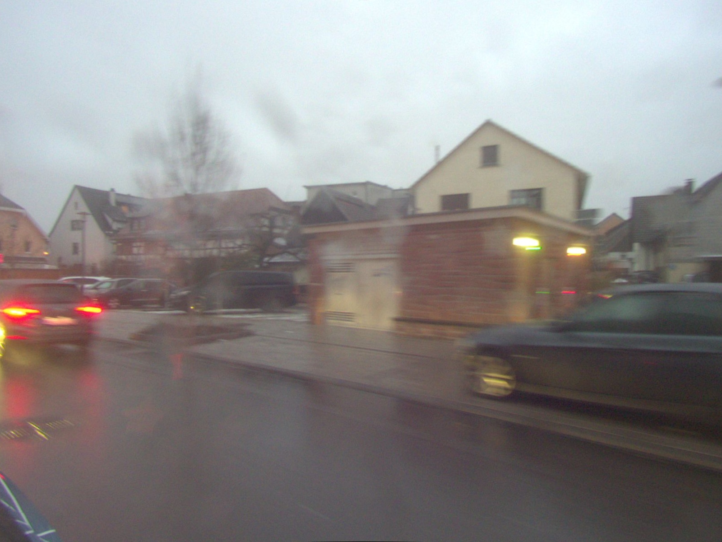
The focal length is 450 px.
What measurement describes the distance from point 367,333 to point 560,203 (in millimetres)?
15407

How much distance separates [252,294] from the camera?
64.3ft

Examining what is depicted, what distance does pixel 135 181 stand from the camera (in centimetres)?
1133

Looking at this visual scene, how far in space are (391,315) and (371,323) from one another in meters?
0.73

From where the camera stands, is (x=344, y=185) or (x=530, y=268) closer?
(x=530, y=268)

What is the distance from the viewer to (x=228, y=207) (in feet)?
41.0

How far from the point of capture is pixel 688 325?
13.7 ft

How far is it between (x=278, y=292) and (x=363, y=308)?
8295 mm

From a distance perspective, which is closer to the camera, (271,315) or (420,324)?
(420,324)

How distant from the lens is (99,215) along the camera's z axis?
59468mm

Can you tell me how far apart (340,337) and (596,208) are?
9274 millimetres

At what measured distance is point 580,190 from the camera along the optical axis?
893 inches

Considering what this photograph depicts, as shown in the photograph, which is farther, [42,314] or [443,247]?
[443,247]

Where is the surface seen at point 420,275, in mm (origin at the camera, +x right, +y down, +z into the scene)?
(1495, 103, 11278)

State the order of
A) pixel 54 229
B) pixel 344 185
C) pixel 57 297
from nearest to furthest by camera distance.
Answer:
pixel 57 297
pixel 344 185
pixel 54 229

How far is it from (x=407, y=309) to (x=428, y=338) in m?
1.14

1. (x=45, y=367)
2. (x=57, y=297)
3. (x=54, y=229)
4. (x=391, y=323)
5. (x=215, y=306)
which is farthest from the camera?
(x=54, y=229)

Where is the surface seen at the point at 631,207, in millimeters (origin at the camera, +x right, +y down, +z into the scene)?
(29008, -6598, 47764)

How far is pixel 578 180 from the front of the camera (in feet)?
78.8

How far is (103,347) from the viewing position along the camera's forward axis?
30.0 feet

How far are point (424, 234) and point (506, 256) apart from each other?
2180 millimetres

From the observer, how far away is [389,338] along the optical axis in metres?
11.6

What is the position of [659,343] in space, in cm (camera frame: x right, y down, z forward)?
(284, 67, 424)
